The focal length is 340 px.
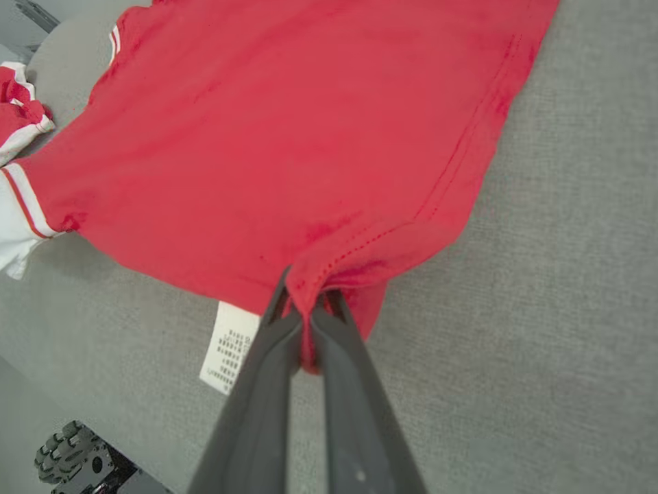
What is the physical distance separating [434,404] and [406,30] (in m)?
0.238

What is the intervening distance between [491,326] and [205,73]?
11.35 inches

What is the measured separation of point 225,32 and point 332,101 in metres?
0.140

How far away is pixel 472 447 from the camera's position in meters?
0.182

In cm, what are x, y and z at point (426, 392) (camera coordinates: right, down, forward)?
(5.4, 8.0, 19.3)

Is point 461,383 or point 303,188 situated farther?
point 303,188

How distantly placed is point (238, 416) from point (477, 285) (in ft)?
0.546

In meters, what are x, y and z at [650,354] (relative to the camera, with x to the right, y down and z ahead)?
(0.151, 0.050, 0.168)

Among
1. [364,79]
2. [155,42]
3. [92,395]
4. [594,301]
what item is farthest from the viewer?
[155,42]

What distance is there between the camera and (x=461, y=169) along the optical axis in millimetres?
200

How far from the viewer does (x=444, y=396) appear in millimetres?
190

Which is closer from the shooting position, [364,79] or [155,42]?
[364,79]

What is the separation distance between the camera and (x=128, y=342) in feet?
0.891

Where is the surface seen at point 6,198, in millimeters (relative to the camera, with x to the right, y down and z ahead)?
(-250, -38, 232)

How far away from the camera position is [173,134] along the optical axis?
27.0 cm

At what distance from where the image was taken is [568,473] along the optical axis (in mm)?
167

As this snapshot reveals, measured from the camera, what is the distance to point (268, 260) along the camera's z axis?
22.0 cm

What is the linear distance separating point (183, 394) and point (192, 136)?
8.03 inches

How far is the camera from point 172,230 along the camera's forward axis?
0.245m

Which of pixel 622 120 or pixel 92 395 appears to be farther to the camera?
pixel 92 395

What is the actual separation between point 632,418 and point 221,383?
227mm

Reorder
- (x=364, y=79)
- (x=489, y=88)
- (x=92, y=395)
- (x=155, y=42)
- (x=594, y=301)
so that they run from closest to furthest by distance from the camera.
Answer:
(x=594, y=301) < (x=489, y=88) < (x=364, y=79) < (x=92, y=395) < (x=155, y=42)

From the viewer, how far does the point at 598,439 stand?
16.6cm
